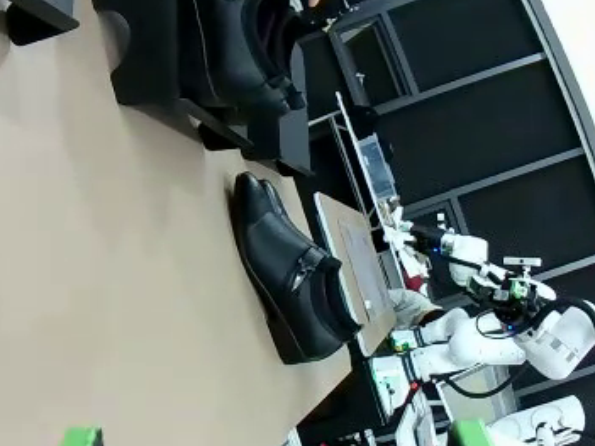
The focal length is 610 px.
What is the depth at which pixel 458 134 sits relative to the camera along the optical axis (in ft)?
15.490

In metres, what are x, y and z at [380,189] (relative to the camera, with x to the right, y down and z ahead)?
(0.655, -0.271, 4.818)

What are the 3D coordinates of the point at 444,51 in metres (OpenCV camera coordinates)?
(1.199, -1.402, 4.792)

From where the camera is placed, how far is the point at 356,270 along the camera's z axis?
2.327m

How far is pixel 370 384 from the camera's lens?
204.9 centimetres

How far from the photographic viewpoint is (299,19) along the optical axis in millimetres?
681

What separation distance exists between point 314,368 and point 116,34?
585 mm

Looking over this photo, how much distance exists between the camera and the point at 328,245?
2030 mm

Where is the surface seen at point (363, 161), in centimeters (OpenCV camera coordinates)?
(51.8, -48.1, 479.4)

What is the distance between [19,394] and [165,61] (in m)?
0.367

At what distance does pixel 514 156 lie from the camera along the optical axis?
457.6 centimetres

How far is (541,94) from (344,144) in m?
1.633

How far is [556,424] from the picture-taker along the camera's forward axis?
10.029 feet

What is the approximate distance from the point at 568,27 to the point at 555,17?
0.432ft

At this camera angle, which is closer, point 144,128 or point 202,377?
point 202,377

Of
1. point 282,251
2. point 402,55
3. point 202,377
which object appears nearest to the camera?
point 202,377

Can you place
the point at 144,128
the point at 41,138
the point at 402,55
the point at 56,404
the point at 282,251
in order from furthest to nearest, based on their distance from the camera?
the point at 402,55 → the point at 282,251 → the point at 144,128 → the point at 41,138 → the point at 56,404

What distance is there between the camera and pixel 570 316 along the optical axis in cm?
114.8

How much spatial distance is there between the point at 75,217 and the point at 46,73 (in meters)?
0.127

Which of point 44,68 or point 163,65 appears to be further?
point 163,65

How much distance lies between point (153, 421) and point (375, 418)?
5.601 ft

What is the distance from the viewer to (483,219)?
182.43 inches

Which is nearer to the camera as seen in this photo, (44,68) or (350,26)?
(44,68)
